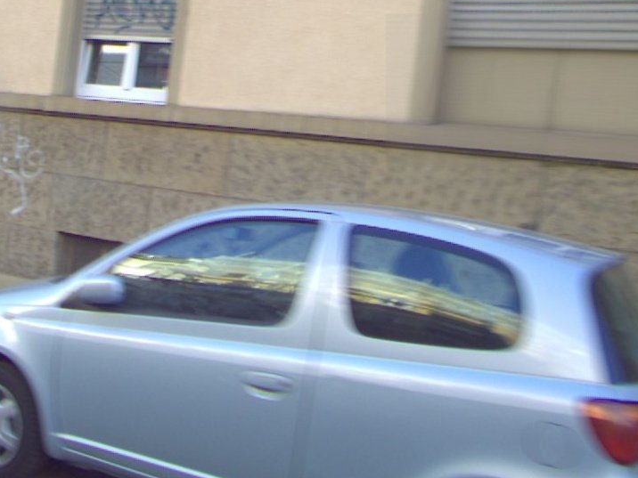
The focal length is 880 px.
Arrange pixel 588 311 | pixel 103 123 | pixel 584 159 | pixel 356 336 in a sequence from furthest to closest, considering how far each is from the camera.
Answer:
pixel 103 123 > pixel 584 159 > pixel 356 336 > pixel 588 311

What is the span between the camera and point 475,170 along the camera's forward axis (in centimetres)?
688

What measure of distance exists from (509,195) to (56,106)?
168 inches

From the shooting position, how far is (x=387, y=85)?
7.15m

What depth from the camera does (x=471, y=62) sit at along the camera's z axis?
7.42 metres

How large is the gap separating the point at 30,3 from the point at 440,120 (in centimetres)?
431

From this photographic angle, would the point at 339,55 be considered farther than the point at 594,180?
Yes

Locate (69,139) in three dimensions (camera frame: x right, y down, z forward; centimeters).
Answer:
(-243, -93, 824)

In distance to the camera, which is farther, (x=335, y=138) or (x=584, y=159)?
(x=335, y=138)

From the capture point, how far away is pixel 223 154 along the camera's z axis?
25.1 ft

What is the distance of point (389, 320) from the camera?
4.25m

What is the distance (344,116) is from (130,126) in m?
2.09

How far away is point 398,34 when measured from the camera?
7.12 metres

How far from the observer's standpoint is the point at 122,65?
28.7ft

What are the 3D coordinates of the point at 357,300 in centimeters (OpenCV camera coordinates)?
(14, 24, 366)

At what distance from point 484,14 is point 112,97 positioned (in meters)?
3.55

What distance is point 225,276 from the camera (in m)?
5.00

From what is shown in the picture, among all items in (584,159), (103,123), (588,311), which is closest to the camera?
(588,311)

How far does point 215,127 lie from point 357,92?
129 centimetres

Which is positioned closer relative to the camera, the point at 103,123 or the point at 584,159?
the point at 584,159

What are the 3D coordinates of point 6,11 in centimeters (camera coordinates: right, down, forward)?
(-322, -228, 864)

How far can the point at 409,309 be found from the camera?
4331 millimetres

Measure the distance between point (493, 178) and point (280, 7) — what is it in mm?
2263
